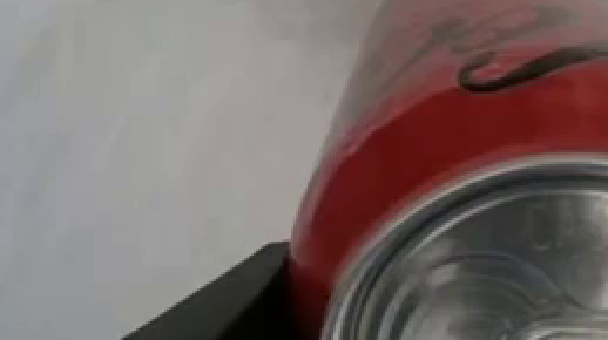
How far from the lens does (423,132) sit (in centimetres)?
8.3

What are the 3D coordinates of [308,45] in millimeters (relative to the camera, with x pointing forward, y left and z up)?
(198, -2, 32)

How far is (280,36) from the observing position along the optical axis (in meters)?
0.20

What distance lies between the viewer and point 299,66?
20.0 centimetres

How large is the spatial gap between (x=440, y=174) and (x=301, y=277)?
0.02 meters

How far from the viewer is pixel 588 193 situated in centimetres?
7.5

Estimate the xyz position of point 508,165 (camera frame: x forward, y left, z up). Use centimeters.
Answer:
(7.4, -2.1, 0.0)

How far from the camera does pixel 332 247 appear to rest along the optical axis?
0.286 ft

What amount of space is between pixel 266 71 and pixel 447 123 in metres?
0.12

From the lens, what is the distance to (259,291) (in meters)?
0.09

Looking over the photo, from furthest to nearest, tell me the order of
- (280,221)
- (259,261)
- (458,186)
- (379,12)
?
(280,221) > (379,12) > (259,261) > (458,186)

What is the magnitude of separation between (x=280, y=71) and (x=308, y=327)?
0.391ft

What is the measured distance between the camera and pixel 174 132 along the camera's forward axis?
211 millimetres

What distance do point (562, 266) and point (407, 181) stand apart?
0.02m

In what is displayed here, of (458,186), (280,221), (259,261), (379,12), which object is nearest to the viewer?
(458,186)

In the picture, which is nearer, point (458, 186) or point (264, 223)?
point (458, 186)

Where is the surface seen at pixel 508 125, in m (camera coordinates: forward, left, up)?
(0.078, -0.022, 0.005)

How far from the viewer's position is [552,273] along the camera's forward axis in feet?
0.26

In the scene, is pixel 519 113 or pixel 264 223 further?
pixel 264 223

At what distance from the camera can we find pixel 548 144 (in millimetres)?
74

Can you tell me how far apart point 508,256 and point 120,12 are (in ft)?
0.48

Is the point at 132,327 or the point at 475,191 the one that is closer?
the point at 475,191

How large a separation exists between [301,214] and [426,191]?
24 millimetres
